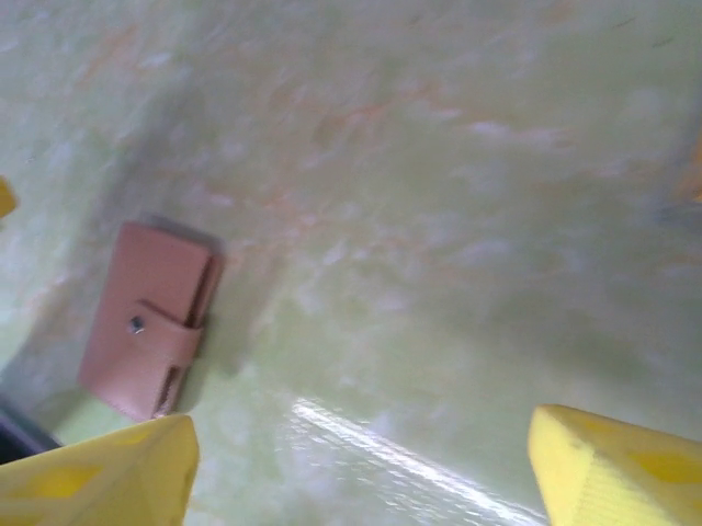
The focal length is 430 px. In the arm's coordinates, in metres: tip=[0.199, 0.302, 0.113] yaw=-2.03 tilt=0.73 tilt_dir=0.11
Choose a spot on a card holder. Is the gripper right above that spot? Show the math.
Card holder: at (148, 318)
Spot straight below the gripper: (465, 381)
Error right in the image ≈ -0.169 m
Error up in the image ≈ 0.033 m
Image right, in the arm's axes = (cos(yaw), sin(yaw)) = (cos(-2.03), sin(-2.03)) = (-0.443, -0.896)
Image up, in the arm's axes = (-sin(yaw), cos(yaw)) = (0.896, -0.443)
Move = error right × image right + error up × image up = -0.169 × (-0.443, -0.896) + 0.033 × (0.896, -0.443) = (0.104, 0.137) m
Goal = tip + move = (0.199, 0.302) + (0.104, 0.137) = (0.303, 0.439) m
Distance to move = √(0.104² + 0.137²) = 0.172 m
Lined up (within 0.02 m)? 0.172 ≥ 0.02, so no
